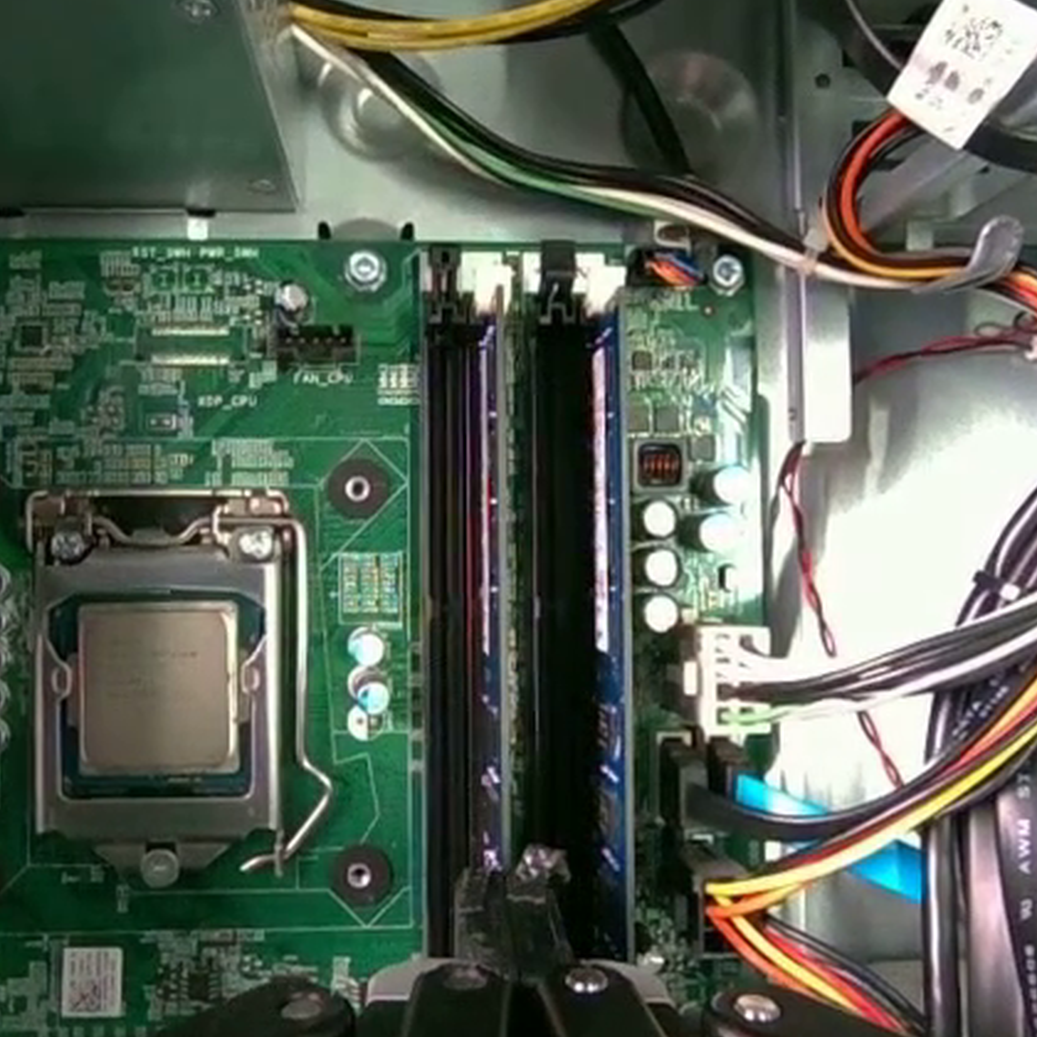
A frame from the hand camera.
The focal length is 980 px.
width of the processor socket? Measure in cm. Roughly is fine.
Answer:
3
